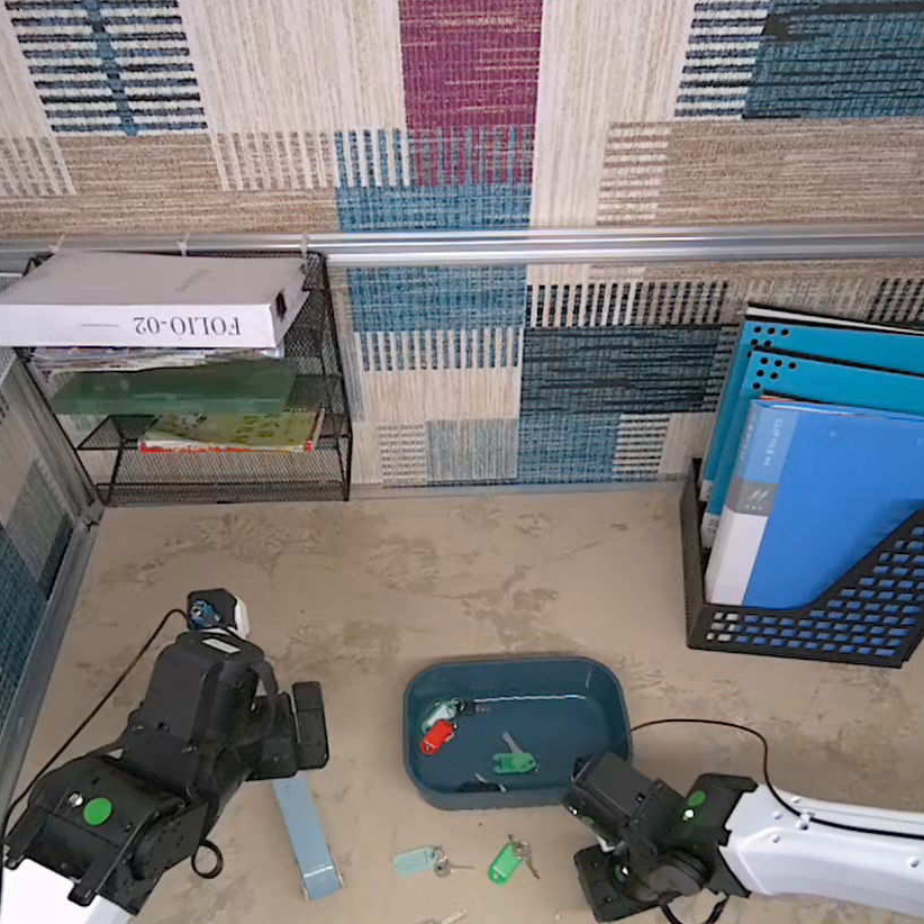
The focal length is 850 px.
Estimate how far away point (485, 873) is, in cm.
89.0
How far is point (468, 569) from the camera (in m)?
1.145
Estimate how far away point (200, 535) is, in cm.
119.0
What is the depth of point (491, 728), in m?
0.987
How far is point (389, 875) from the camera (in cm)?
88.9
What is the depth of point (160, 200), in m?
0.926
